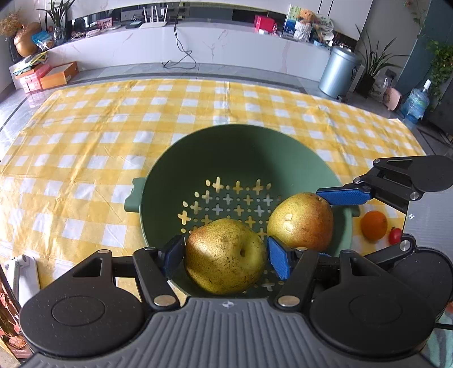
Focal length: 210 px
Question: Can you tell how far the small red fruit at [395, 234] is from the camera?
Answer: 9.9 inches

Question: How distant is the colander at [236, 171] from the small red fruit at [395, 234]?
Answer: 10.8 inches

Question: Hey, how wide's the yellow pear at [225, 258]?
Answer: 2.2 inches

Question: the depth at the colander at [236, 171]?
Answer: 10.8 inches

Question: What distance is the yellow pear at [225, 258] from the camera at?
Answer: 5.1 inches

